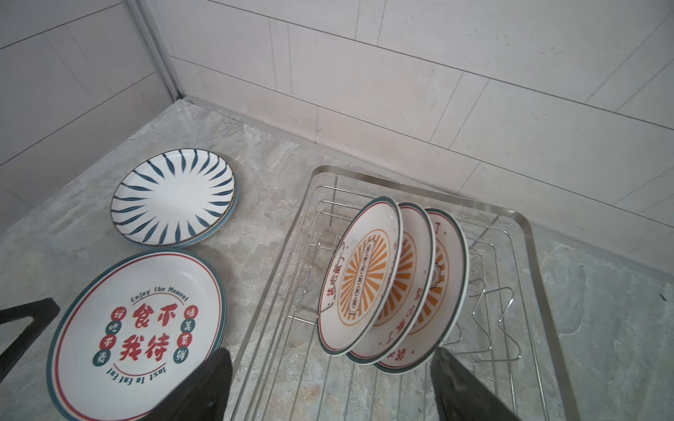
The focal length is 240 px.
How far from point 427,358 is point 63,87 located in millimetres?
719

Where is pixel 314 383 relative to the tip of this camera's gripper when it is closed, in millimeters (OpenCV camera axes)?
(-12, 141, 214)

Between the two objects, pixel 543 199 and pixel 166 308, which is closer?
pixel 166 308

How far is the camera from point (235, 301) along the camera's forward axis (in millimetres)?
357

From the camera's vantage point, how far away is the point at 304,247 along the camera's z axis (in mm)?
399

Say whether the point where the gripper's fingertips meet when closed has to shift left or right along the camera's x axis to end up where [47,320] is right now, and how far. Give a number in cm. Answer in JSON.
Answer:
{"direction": "left", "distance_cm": 24.3}

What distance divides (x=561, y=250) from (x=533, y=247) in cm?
21.7

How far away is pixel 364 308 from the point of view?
248 mm

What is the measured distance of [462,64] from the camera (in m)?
0.346

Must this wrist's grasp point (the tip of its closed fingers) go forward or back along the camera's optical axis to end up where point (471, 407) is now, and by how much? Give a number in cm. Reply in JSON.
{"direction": "back", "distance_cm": 3.0}

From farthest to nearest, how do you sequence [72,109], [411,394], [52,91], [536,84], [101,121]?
[101,121] > [72,109] > [52,91] > [536,84] > [411,394]

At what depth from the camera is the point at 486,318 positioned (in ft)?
1.193

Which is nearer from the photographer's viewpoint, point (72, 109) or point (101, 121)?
point (72, 109)

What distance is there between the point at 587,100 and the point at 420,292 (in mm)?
359

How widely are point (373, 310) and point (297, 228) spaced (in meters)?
0.236

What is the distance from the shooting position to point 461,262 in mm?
212

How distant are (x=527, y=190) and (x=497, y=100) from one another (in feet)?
0.593

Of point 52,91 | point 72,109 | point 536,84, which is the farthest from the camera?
point 72,109

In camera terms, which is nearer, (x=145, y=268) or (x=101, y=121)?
(x=145, y=268)

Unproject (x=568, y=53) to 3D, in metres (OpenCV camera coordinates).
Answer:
(0.302, -0.202, 0.295)

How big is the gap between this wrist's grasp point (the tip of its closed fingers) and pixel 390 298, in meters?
0.163

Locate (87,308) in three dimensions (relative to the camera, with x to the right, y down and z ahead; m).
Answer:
(-0.313, 0.099, 0.312)

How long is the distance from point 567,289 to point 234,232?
0.573m

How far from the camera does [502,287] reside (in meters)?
0.389

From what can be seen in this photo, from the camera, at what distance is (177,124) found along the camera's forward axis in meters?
0.548

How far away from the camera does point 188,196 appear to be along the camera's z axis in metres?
0.427

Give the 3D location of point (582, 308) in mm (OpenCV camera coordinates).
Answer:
(417, 121, 380)
